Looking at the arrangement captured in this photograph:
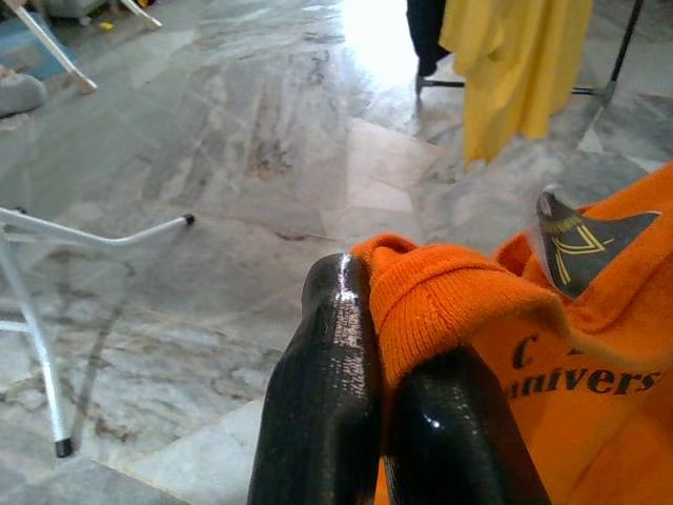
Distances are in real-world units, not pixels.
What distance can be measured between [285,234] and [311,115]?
0.489 meters

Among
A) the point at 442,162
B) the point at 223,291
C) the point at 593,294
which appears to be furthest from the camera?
the point at 442,162

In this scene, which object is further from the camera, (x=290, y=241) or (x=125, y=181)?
(x=125, y=181)

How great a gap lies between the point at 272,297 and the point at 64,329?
47.1 cm

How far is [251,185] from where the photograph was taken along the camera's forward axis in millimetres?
1168

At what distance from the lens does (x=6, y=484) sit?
2.503ft

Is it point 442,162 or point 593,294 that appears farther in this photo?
point 442,162

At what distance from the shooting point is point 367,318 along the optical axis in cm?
6.7

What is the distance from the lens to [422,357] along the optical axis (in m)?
0.059

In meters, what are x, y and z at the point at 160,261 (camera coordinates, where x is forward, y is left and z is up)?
(1.034, 0.439, -0.028)

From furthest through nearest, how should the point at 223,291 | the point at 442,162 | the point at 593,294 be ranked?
the point at 442,162 > the point at 223,291 > the point at 593,294

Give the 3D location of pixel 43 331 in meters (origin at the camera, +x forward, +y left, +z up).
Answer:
(0.801, 0.563, -0.155)

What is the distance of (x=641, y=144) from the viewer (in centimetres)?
112.7

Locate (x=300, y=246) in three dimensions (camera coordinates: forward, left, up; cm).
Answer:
(102.1, 9.8, 0.8)

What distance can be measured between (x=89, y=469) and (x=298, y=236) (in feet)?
2.030

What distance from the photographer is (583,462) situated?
14.3cm

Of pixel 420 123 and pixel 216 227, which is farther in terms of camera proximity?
pixel 420 123

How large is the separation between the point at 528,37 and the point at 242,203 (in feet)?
2.462

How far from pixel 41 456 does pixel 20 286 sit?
318 mm

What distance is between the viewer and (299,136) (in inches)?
50.51

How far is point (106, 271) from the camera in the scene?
103.1 cm

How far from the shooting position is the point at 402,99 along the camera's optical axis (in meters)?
1.356

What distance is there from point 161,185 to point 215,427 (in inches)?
28.07
